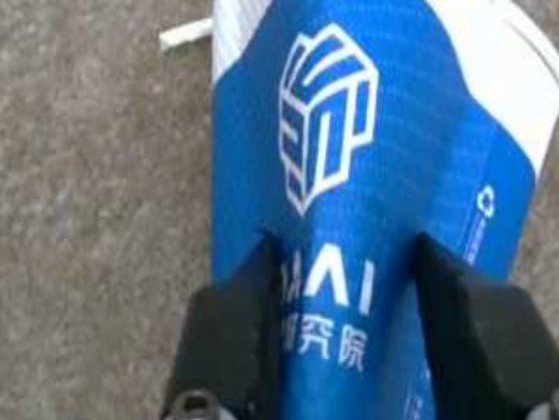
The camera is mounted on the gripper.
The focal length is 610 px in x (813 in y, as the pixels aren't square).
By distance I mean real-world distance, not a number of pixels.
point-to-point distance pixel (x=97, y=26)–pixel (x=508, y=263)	12.4 centimeters
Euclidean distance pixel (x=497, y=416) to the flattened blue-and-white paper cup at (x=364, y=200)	4.6 centimeters
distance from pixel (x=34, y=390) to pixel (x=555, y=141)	15.1 centimeters
